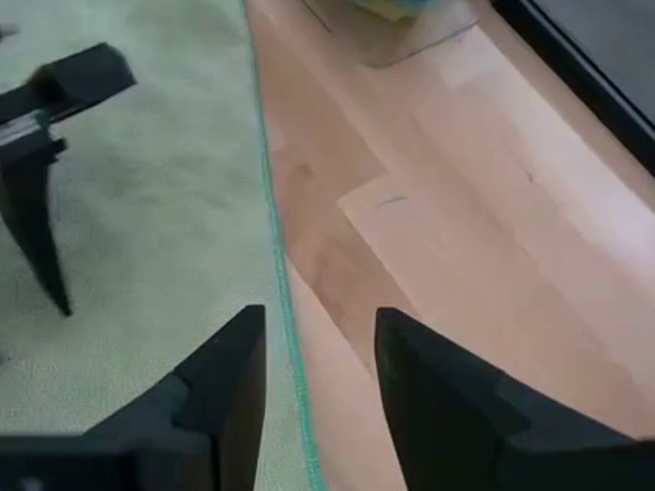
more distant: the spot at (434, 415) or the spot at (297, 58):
The spot at (297, 58).
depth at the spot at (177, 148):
29.8 cm.
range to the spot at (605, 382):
32.3 cm.
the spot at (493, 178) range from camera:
36.2 cm.
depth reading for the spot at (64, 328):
24.0 cm.
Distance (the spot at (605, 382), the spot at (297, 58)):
28.9 cm.
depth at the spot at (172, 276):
26.7 cm.
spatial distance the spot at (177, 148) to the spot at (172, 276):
8.2 cm.
